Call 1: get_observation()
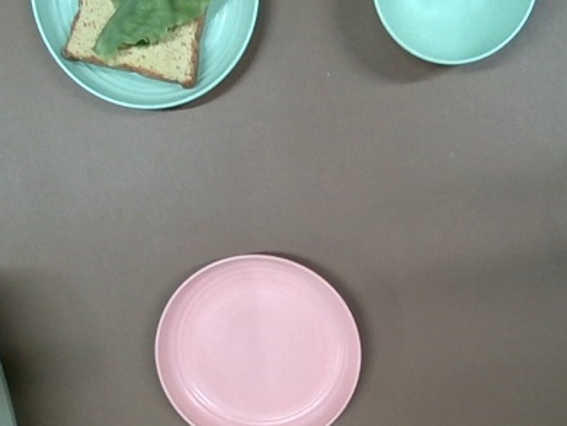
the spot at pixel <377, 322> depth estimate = 54.5 cm
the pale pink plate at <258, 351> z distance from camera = 55.0 cm
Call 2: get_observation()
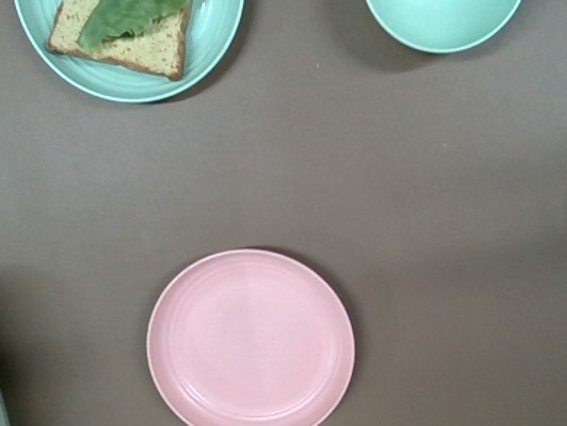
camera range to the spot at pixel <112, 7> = 48.8 cm
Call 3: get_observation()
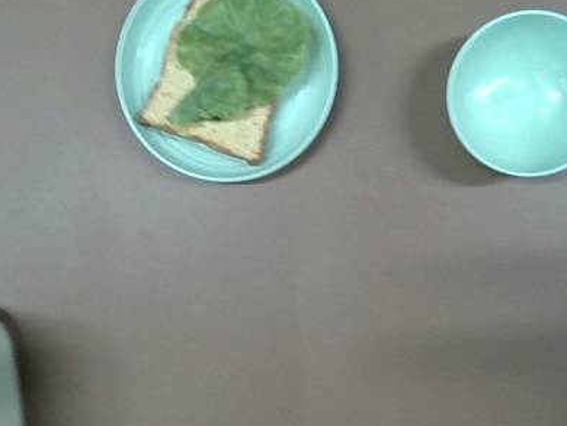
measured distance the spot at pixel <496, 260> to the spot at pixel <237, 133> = 26.5 cm
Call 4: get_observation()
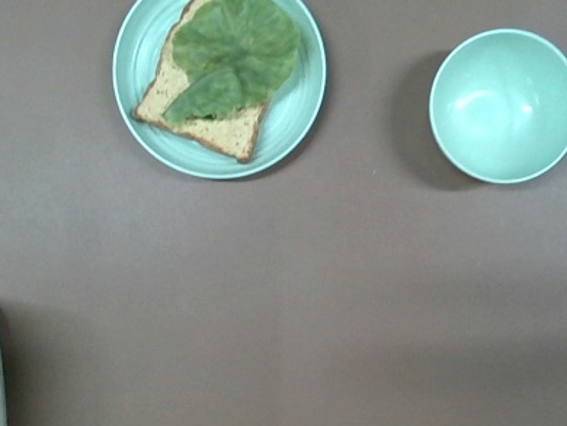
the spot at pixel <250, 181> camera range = 55.7 cm
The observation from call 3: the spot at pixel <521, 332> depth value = 50.9 cm
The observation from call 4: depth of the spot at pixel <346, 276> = 54.9 cm
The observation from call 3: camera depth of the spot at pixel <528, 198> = 51.2 cm
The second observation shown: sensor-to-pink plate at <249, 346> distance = 54.6 cm
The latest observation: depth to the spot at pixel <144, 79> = 55.7 cm
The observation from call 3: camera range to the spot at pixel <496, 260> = 51.3 cm
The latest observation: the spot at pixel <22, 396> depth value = 55.6 cm
